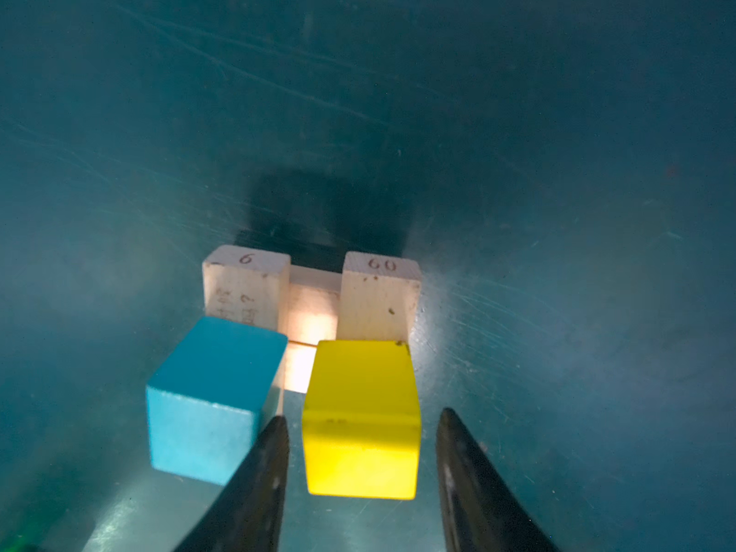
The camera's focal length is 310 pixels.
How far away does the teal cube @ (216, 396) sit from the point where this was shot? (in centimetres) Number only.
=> 8.0
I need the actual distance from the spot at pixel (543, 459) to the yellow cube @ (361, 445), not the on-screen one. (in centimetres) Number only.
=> 13.9
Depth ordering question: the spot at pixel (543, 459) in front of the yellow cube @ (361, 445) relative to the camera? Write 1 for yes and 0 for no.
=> 0
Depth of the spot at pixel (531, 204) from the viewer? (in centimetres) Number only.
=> 11.5
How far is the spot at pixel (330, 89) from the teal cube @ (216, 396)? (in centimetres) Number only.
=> 9.2
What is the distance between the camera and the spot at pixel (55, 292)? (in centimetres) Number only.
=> 13.5
